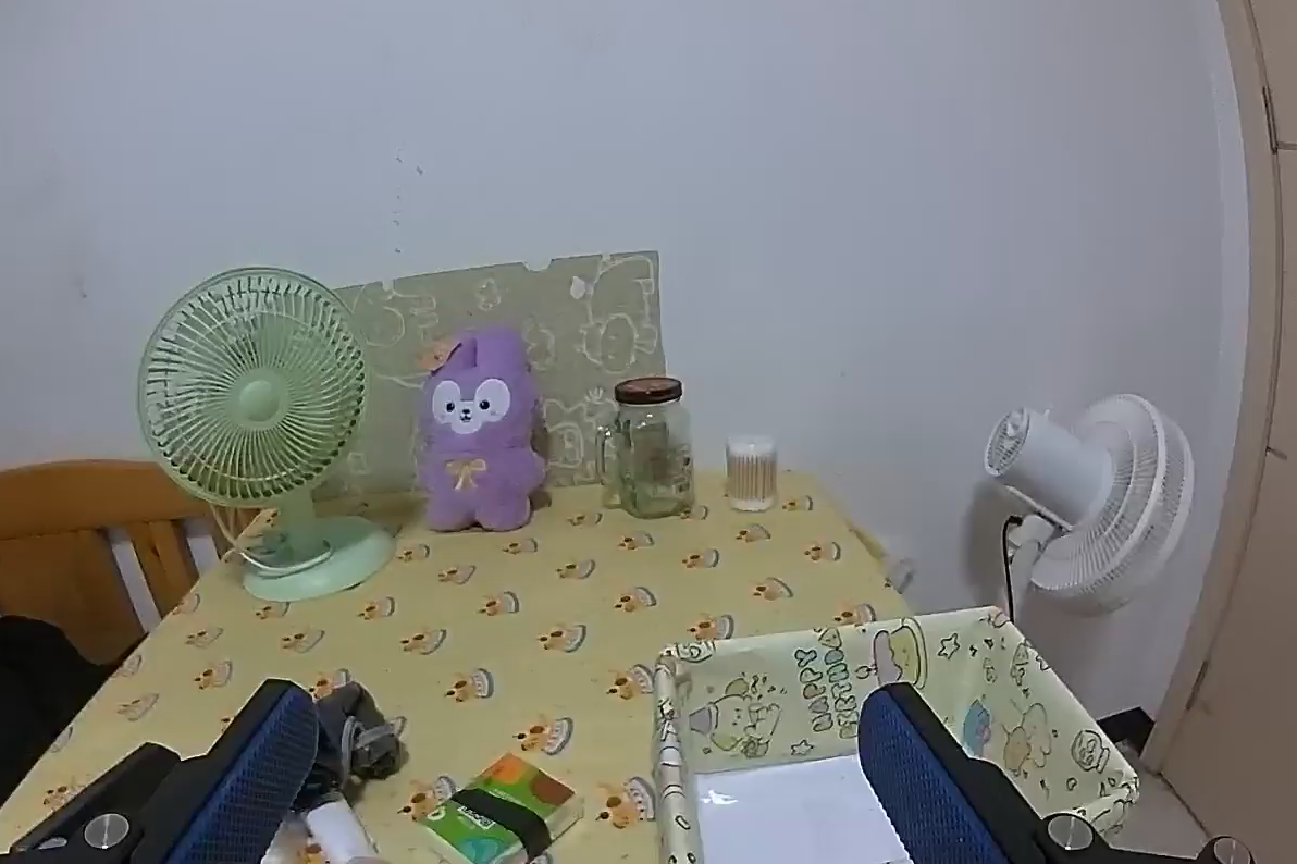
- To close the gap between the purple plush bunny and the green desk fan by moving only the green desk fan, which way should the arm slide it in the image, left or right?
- right
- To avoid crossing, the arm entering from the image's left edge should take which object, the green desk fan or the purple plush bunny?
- the green desk fan
